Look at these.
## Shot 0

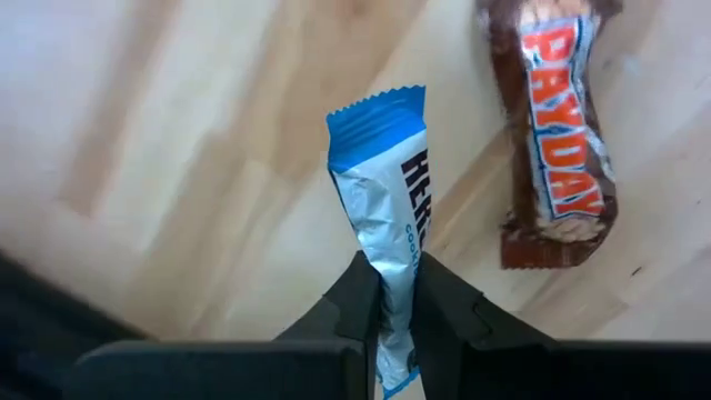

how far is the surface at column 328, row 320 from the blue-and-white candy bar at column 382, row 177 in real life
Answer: 1.3 inches
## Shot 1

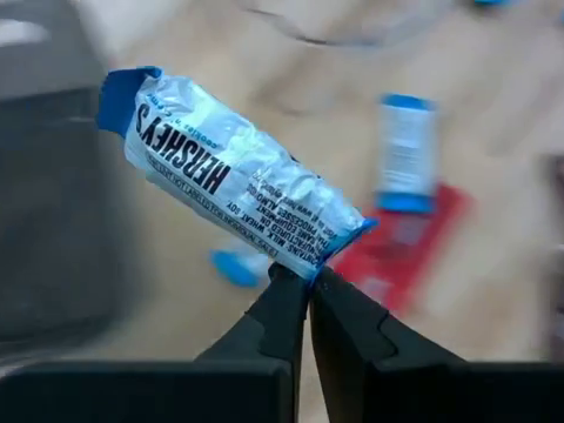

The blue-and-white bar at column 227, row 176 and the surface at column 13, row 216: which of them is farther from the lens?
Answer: The surface at column 13, row 216
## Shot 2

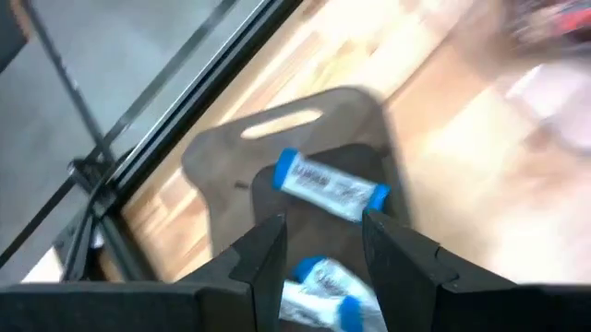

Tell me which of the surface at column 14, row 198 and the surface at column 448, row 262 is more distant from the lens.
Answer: The surface at column 14, row 198
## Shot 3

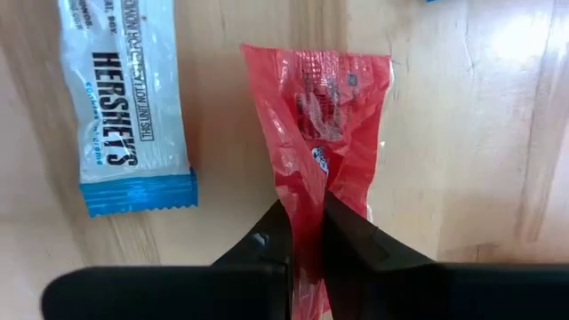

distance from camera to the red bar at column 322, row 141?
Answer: 3.7 inches
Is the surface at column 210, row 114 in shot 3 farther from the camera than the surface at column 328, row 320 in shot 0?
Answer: Yes
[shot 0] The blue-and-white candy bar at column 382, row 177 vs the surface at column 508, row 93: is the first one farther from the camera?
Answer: No
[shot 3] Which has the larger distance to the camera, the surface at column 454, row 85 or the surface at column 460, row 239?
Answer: The surface at column 460, row 239
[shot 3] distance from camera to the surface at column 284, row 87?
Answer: 3.5 inches
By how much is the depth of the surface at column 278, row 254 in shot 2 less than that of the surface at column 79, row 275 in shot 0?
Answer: 3.4 inches
